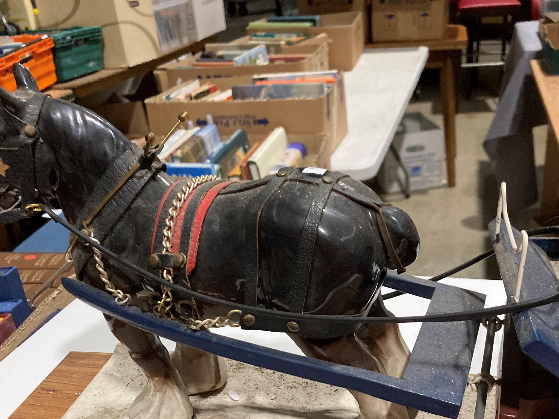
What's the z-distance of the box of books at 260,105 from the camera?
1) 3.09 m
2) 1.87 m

2

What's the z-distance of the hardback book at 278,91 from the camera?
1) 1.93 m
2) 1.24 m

1

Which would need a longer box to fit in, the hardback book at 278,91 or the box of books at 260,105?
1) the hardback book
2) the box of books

2

